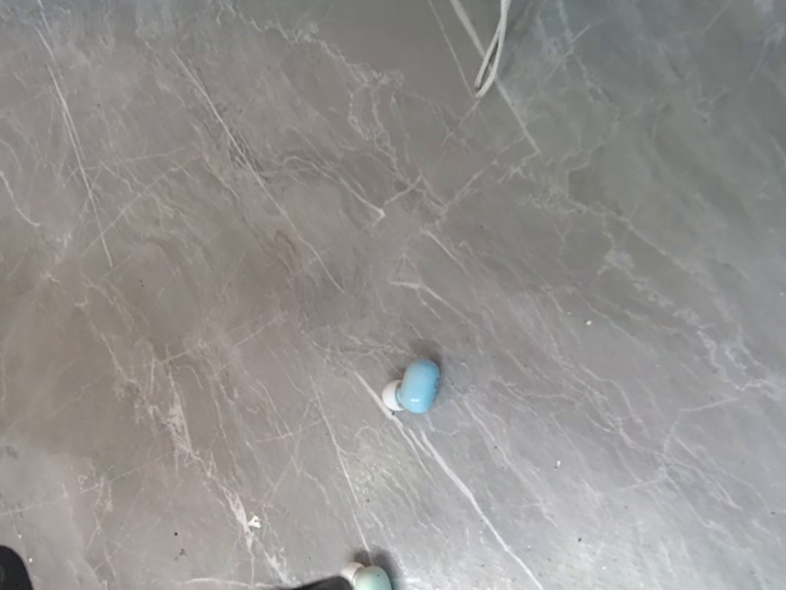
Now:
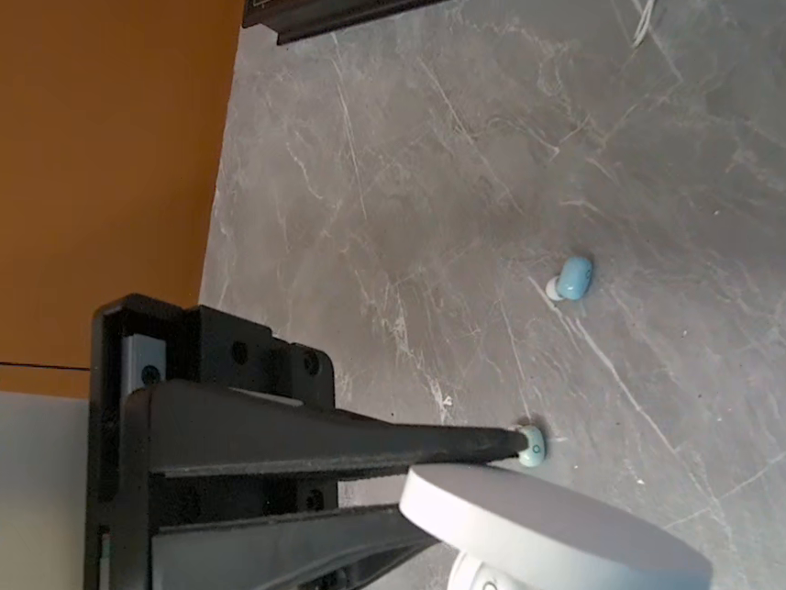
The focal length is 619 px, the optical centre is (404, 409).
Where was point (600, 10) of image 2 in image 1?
[428, 39]
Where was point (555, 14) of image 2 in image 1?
[366, 30]
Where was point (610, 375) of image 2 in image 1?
[469, 506]
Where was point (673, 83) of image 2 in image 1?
[528, 153]
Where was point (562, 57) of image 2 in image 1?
[380, 90]
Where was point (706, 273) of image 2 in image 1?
[581, 394]
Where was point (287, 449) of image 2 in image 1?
moved
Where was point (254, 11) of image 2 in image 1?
out of view
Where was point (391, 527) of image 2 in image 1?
moved
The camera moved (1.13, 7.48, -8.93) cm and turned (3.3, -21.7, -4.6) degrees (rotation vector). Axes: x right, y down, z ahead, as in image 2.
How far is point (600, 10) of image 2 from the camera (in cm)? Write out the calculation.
Match in image 1: (428, 39)
Lens distortion: small, but non-square pixels can throw off triangulation
Depth: about 33.0 cm
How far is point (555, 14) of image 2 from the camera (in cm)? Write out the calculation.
Match in image 1: (366, 30)
Lens distortion: small, but non-square pixels can throw off triangulation
Depth: about 35.0 cm
